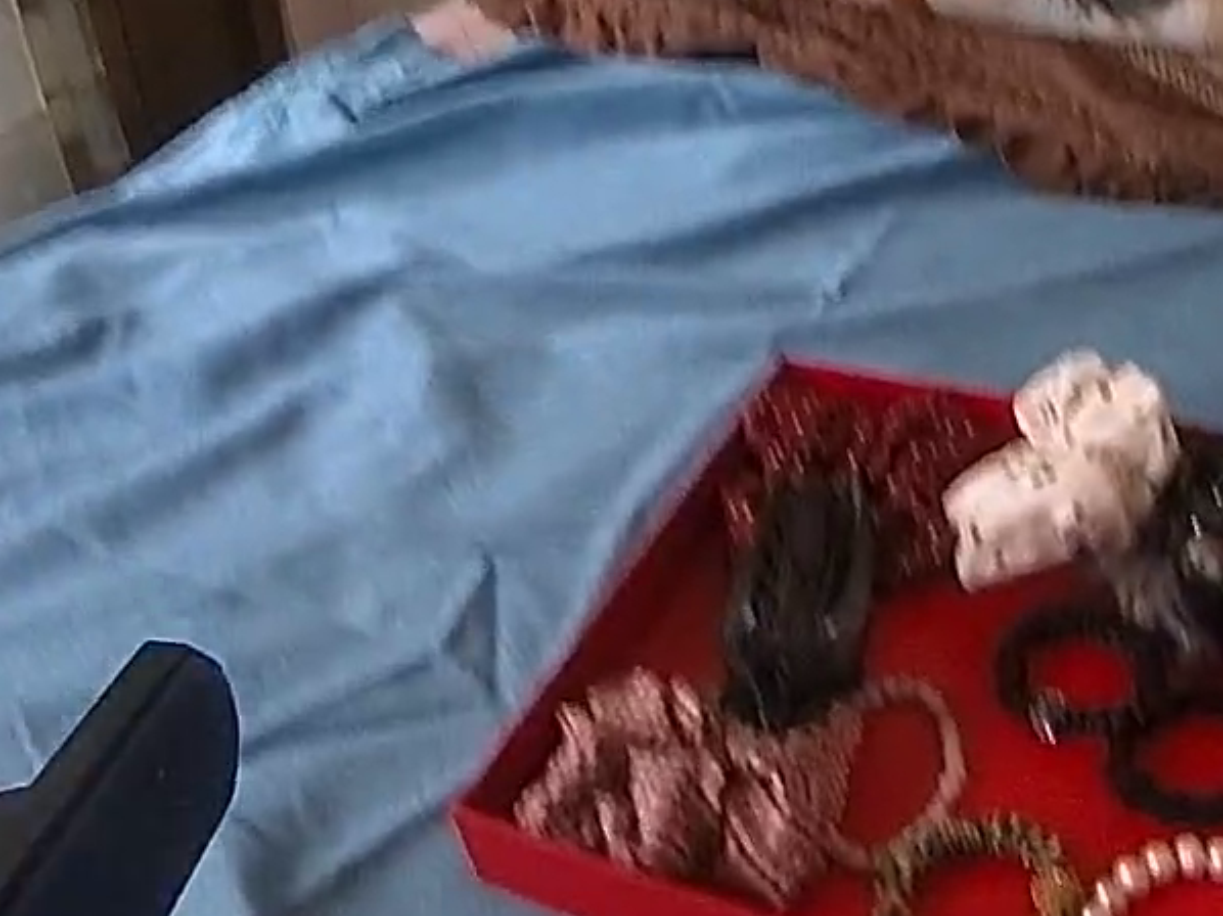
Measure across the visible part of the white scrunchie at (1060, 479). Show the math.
True size ≈ 8.4 cm
Opposite edges: (992, 584), (1141, 368)
Size in pixels = √((1141 - 992)² + (584 - 368)²) = 262 px
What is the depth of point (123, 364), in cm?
55.1
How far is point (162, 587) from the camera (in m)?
0.425
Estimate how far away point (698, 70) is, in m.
0.742
